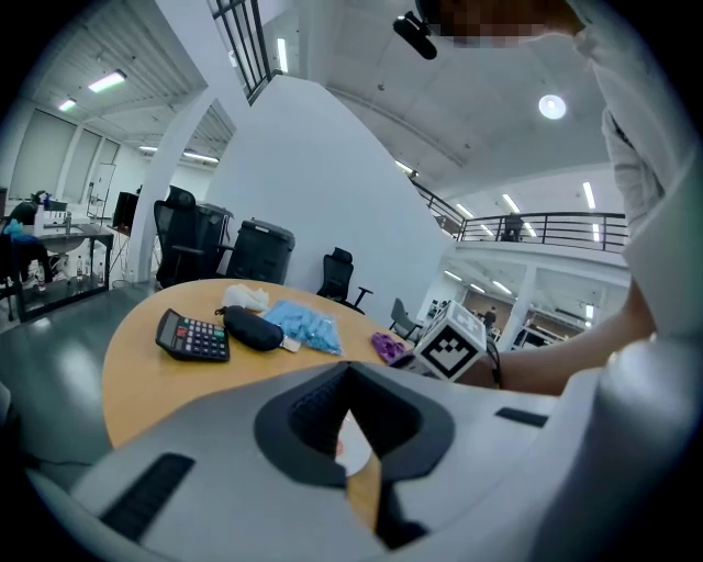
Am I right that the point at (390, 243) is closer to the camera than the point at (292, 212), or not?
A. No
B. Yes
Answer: A
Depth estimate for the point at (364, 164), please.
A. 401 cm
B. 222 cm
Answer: B
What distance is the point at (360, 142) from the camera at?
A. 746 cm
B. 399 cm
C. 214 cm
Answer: C
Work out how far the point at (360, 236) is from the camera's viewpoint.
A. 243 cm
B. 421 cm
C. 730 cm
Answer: A
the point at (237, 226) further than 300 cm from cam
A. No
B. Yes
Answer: A
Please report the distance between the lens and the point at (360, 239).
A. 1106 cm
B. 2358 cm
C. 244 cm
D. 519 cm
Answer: C
